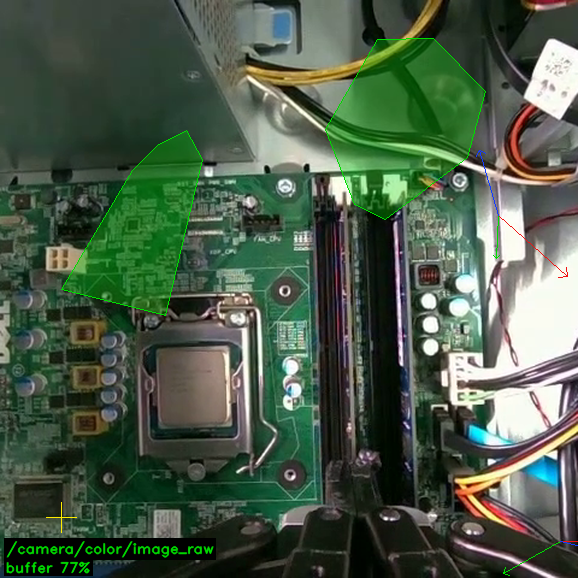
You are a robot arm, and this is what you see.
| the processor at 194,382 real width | 3 cm. |
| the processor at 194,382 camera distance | 19 cm. |
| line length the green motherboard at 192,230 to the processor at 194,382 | 6 cm. |
